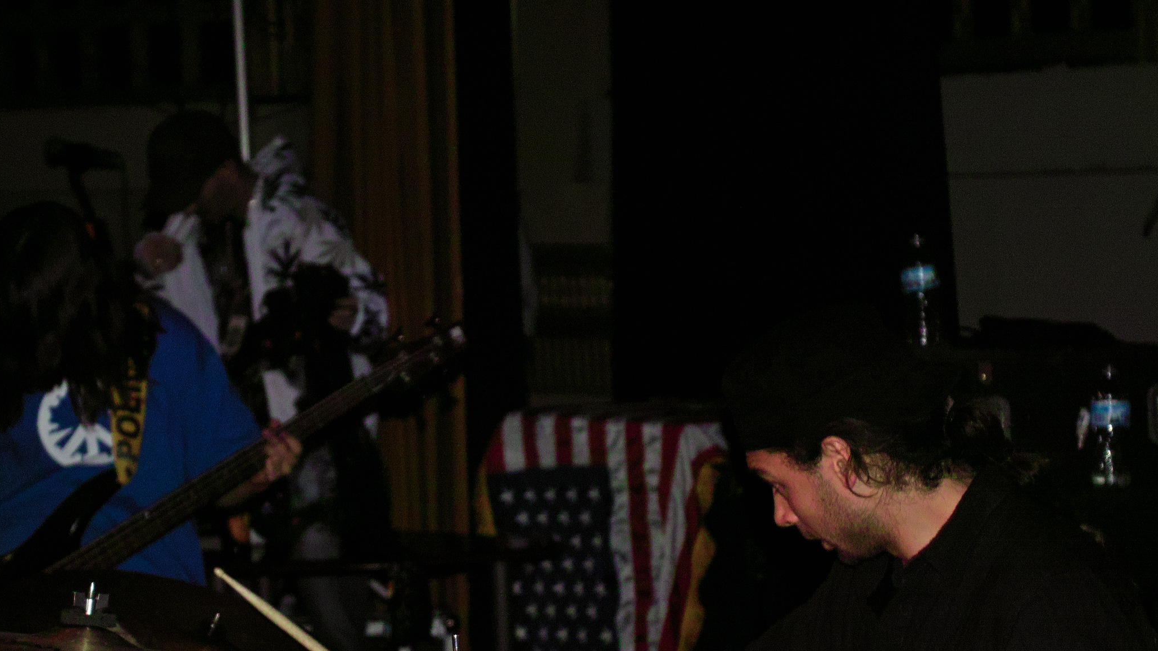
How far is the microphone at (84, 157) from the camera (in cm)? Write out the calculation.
Opposite edges: (43, 150), (125, 166)
True size parallel to the image plane ≈ 14.1 cm
Apparent size = √((125 − 43)² + (166 − 150)²) = 84 px
Focal length ≈ 3520 px
Depth = focal length × true size / apparent size = 3520 × 14.1 / 84 = 590.9 cm
